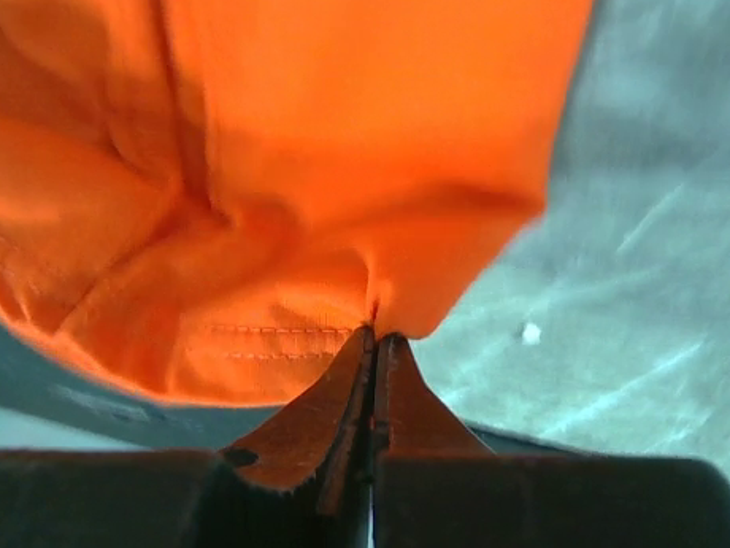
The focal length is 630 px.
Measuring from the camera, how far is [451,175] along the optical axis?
0.16 meters

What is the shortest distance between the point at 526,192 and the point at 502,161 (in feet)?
0.04

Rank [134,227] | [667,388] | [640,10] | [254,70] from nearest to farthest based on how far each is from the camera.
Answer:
[640,10], [254,70], [134,227], [667,388]

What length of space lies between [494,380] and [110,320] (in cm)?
14.9

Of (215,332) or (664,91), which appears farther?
(215,332)

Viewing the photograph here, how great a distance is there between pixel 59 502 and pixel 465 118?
0.439 feet

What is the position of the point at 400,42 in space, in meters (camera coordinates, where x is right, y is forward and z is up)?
(0.008, 0.144, 0.054)

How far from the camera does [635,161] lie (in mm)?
164

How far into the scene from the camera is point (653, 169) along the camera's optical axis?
0.16 metres

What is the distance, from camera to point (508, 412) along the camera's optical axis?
0.881ft

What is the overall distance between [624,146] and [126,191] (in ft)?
0.46

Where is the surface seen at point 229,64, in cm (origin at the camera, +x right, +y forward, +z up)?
(-3.4, 16.0, 5.3)

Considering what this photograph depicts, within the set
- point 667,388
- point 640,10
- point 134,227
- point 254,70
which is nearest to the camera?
point 640,10

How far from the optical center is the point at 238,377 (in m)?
0.17

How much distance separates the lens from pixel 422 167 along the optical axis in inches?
6.34

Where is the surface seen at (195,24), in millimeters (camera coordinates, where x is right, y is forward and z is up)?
(-42, 158, 62)

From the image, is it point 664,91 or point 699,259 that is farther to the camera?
point 699,259

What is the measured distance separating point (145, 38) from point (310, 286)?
0.08 m

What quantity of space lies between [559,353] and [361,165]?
114 millimetres

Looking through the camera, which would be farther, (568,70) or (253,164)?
(253,164)

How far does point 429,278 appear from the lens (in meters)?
0.15

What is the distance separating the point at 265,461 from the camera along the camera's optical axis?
7.5cm

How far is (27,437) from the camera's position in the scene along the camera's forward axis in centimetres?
44.7
